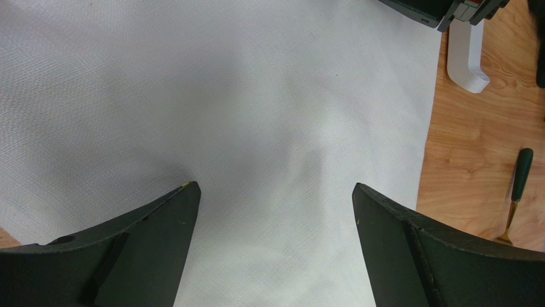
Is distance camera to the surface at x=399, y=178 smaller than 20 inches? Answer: Yep
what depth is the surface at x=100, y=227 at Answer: I'd estimate 3 inches.
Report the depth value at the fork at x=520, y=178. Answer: Roughly 16 inches.
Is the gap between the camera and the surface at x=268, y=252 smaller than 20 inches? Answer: Yep
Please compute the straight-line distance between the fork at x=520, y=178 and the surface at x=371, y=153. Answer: Roughly 13 inches in a straight line.
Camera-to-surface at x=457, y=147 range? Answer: Roughly 12 inches from the viewpoint.
